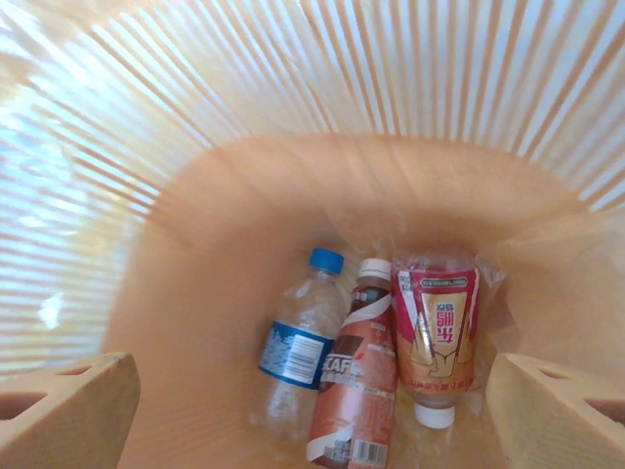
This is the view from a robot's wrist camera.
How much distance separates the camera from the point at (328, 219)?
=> 0.280 m
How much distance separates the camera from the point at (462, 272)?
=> 0.262 m
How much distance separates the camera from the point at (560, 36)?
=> 0.095 m
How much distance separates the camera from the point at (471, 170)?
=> 0.175 m
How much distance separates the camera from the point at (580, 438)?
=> 0.063 m
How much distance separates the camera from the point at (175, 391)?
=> 0.243 m
